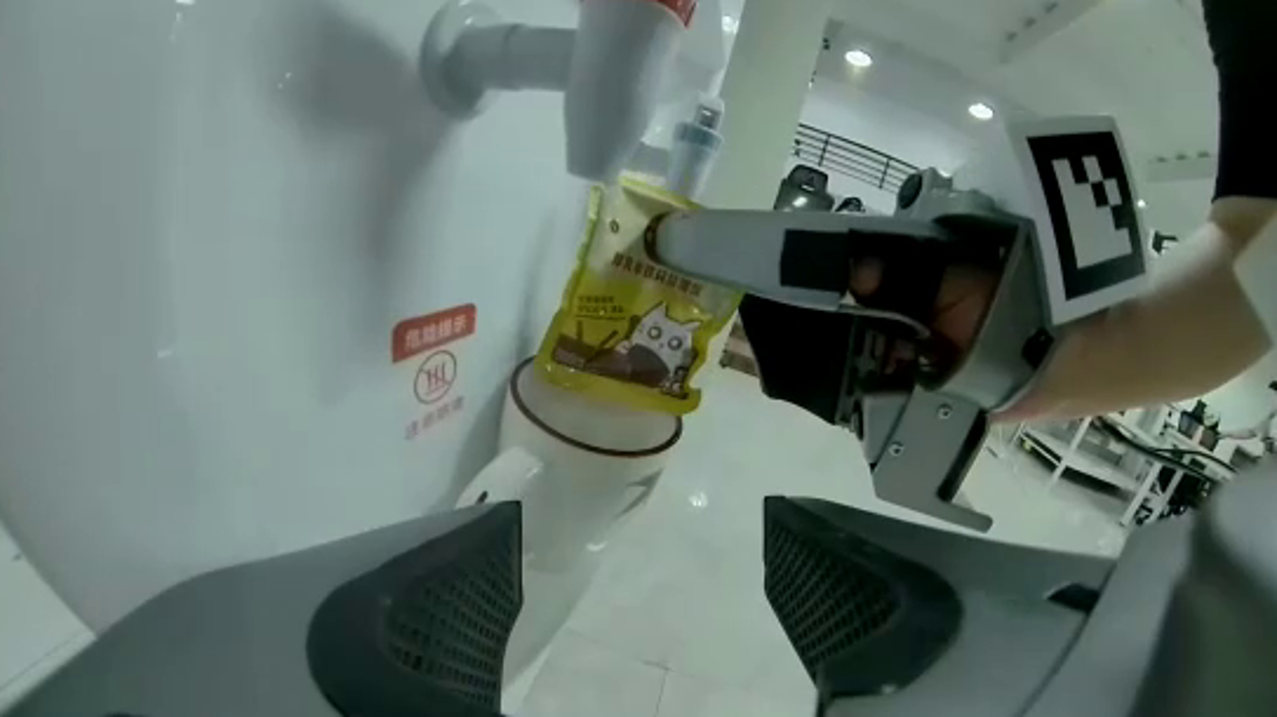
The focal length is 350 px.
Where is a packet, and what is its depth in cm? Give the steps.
Pixel: (633, 330)
Endpoints: (572, 274), (724, 323)
Span in the image = sqrt((724 - 572)**2 + (323 - 274)**2) = 160 px
Actual span ~ 6.9 cm
Distance = focal length * actual span / span in the image = 350 * 6.9 / 160 = 15.1 cm
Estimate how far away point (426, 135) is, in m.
0.07
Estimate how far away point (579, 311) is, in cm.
14.4
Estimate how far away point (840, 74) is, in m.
4.78
